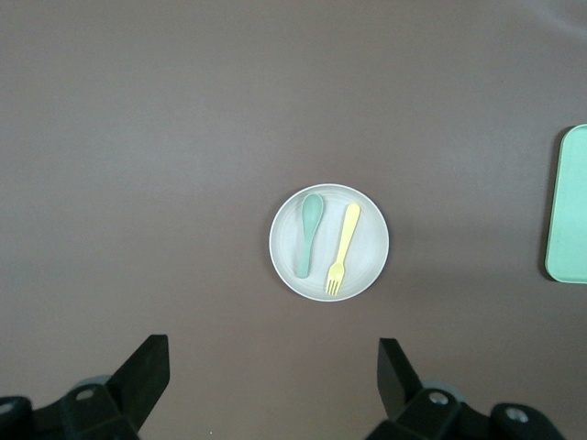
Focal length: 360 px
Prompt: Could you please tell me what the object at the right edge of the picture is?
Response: It is a mint green, flat item with rounded corners, possibly a tray or a lid, and it is partly cut off by the edge of the picture.

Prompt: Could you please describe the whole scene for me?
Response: The photo looks down on a plain grey-brown surface with a round white plate near the middle, holding a green spoon and a yellow fork. A mint green item with rounded corners is partly visible at the right edge. Two black gripper fingers reach in from the bottom corners.

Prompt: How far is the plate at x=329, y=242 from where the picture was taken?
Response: 24.2 in

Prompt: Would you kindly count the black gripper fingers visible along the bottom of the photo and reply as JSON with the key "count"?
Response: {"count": 2}

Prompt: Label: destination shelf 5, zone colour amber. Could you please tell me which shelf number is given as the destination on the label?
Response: The destination is shelf 5.

